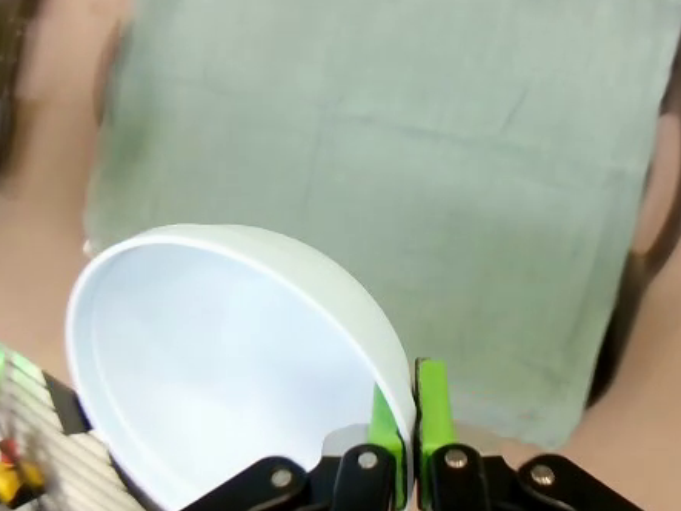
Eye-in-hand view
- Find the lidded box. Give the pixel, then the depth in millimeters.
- There isn't a lidded box in this view.
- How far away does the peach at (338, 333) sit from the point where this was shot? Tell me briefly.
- I can't spot any peach.
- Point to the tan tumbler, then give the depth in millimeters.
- I don't see a tan tumbler.
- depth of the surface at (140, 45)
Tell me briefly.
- Its depth is about 391 mm.
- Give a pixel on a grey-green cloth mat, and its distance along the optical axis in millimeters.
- (414, 96), 335 mm
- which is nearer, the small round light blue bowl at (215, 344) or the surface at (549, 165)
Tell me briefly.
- The small round light blue bowl at (215, 344).
